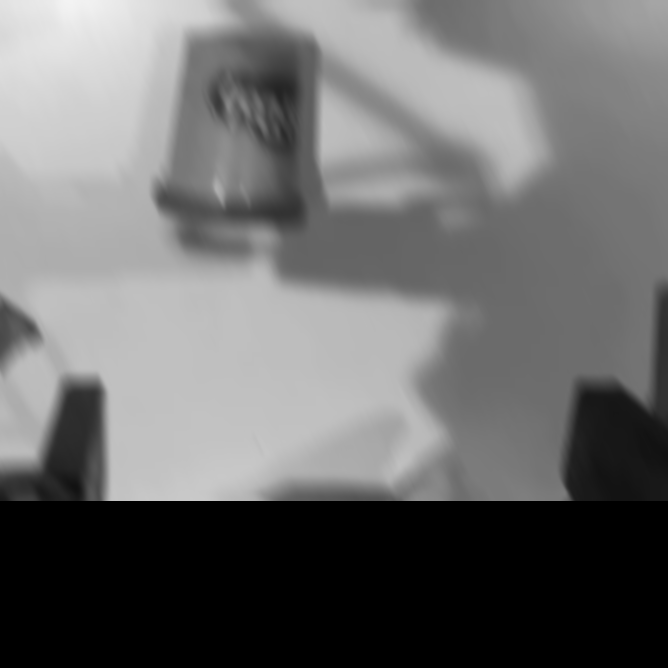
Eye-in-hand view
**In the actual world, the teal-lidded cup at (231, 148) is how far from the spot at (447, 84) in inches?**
3.3 in

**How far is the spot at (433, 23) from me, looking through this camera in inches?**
12.1 in

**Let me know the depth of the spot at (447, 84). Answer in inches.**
12.4 in

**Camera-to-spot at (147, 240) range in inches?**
12.9 in

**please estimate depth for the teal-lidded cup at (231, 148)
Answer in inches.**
10.8 in

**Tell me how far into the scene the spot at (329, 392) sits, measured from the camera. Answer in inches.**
13.9 in

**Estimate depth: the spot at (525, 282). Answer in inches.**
13.4 in

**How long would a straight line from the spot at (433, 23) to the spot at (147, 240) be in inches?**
5.0 in

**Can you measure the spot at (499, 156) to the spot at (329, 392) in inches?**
4.4 in

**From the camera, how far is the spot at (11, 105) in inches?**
12.0 in

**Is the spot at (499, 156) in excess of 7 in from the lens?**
Yes

